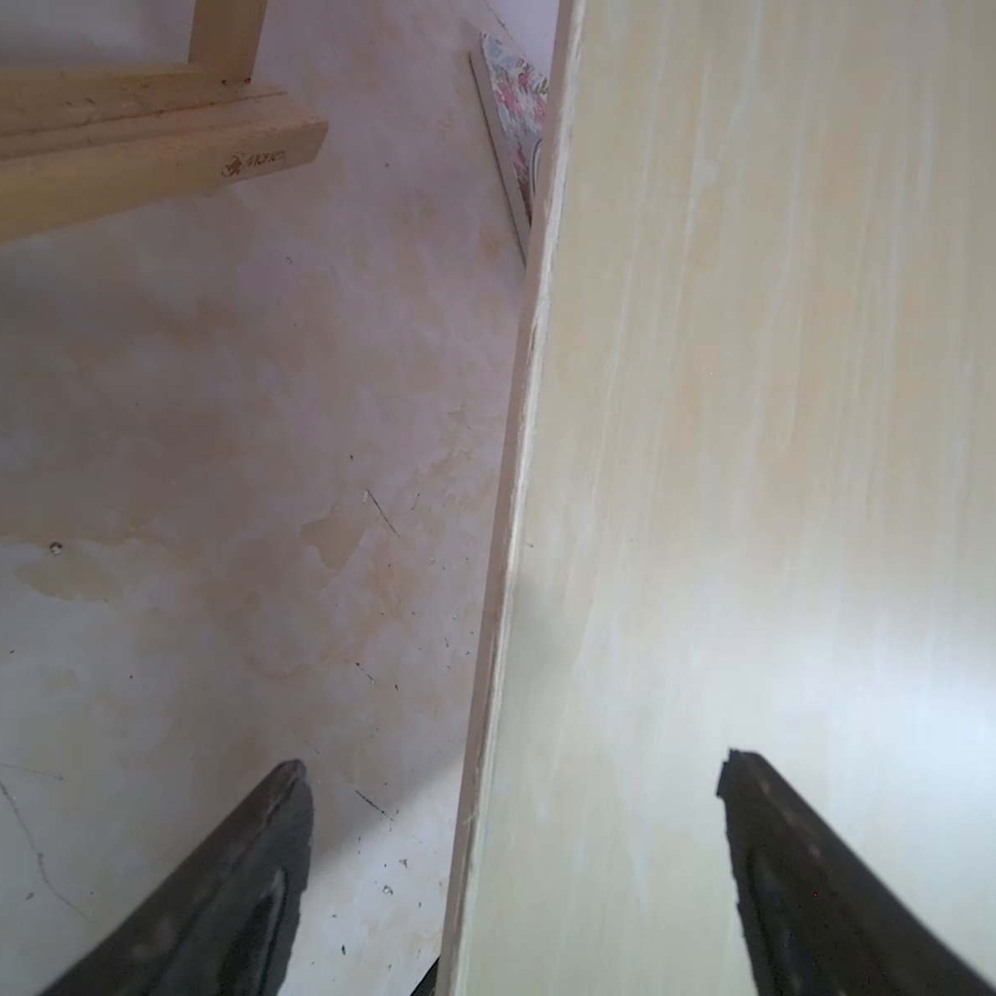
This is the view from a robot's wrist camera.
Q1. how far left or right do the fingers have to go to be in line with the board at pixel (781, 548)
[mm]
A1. 76mm to the right.

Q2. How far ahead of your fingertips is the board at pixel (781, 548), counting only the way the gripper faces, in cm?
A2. 6.9cm.

